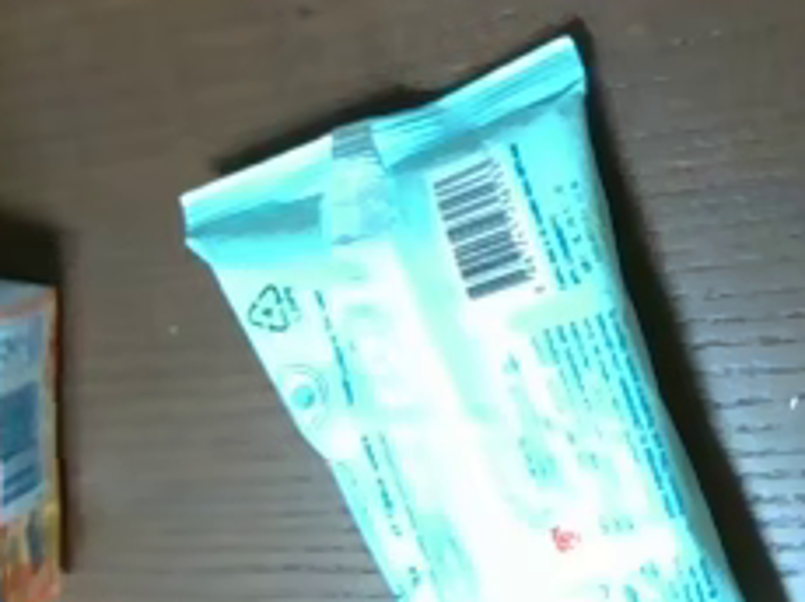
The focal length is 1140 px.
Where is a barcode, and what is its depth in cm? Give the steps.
Location: (474, 208)
Edge pixels: (462, 170), (502, 289)
Apparent span = √((502 − 462)² + (289 − 170)²) = 126 px
Real span ≈ 2.3 cm
Distance from the camera = focal length × real span / apparent span = 1140 × 2.3 / 126 = 20.8 cm
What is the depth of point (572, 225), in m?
0.205
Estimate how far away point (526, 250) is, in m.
0.205
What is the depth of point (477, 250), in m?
0.206
